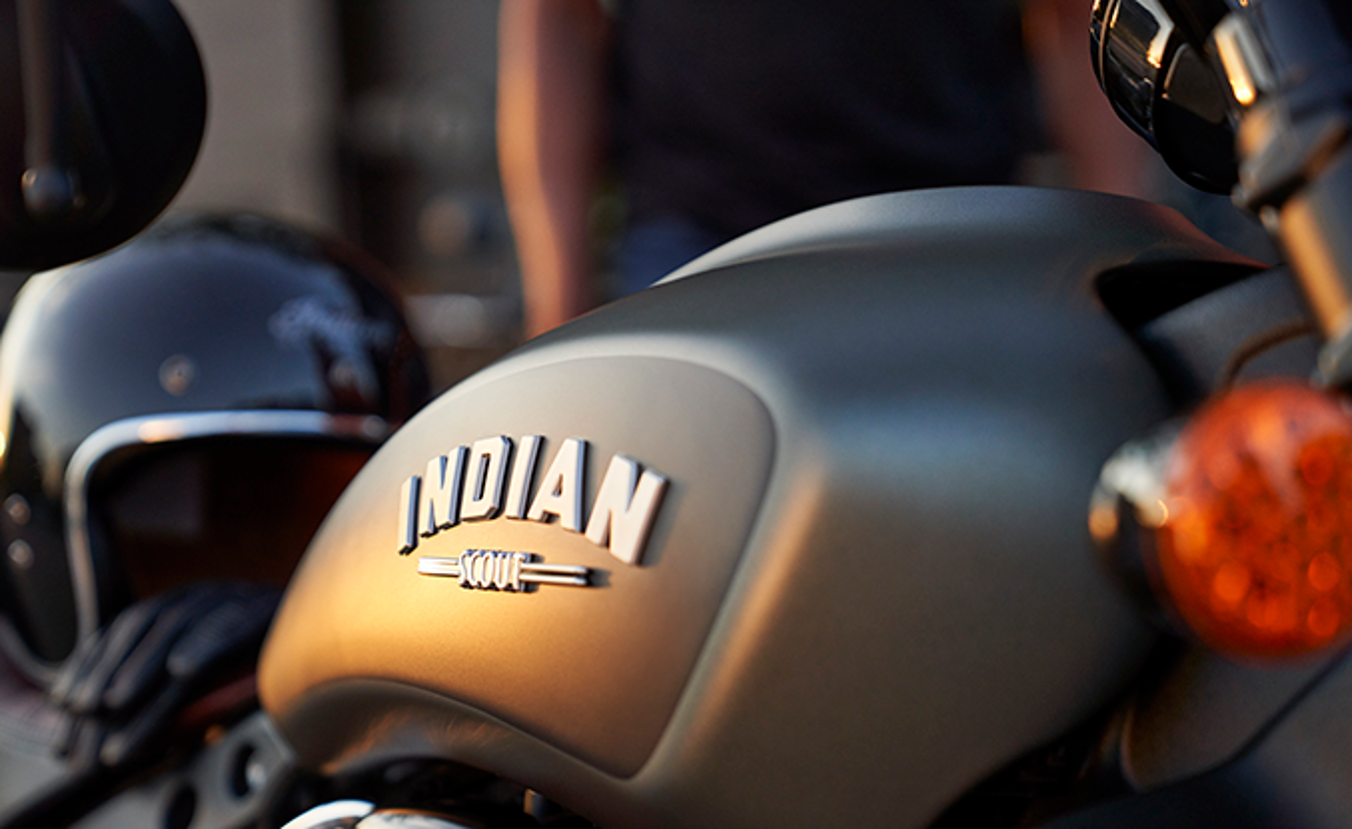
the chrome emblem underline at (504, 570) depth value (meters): 0.856
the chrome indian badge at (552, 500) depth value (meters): 0.843
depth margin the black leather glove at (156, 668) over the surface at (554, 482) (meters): 0.515
